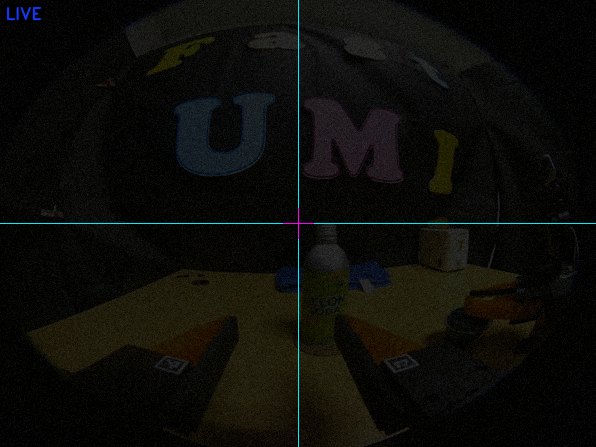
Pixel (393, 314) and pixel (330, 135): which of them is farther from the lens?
pixel (330, 135)

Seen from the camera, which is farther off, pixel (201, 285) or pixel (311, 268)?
pixel (201, 285)

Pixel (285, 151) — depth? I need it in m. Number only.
0.529

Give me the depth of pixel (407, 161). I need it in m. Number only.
0.567

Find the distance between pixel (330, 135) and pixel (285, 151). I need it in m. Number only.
0.148

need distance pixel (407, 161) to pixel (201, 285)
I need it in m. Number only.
0.768

